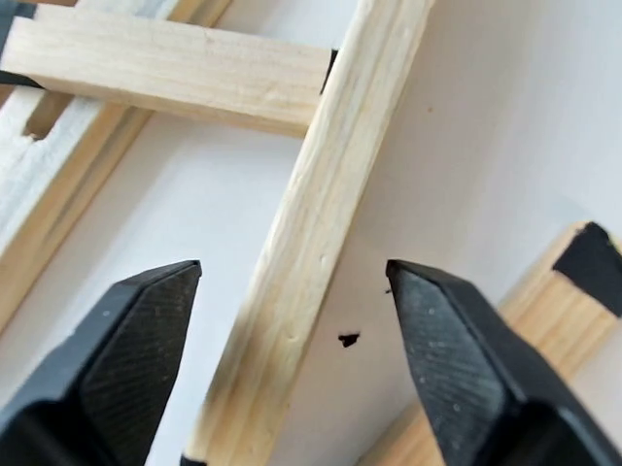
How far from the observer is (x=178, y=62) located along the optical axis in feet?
0.326

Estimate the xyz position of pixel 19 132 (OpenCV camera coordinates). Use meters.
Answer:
(-0.112, -0.047, 0.115)

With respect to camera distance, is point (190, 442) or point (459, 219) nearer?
point (190, 442)

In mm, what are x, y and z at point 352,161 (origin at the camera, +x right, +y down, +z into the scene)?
(16, -28, 91)

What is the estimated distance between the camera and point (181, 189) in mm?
126

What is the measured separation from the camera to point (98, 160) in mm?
123

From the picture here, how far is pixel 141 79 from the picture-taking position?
0.334 feet

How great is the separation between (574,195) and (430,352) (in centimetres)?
9.5

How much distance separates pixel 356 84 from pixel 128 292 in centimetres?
8.7

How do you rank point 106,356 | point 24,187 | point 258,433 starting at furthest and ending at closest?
point 24,187, point 258,433, point 106,356

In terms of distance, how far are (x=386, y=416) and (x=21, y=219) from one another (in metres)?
0.156

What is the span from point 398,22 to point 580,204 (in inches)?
3.70

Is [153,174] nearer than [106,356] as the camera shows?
No

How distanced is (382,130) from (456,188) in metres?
0.046

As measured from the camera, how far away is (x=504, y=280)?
0.111m

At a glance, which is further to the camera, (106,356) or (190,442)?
(190,442)

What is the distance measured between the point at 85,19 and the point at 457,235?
0.513 ft

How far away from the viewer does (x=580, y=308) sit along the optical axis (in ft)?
0.321

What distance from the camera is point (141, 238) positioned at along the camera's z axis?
0.126 m

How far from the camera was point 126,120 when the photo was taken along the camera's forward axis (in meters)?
0.123

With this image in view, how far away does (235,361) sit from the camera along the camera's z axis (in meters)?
0.087

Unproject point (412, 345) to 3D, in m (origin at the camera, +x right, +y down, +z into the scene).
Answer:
(0.030, 0.025, 0.079)

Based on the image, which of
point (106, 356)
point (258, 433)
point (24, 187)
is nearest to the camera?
point (106, 356)
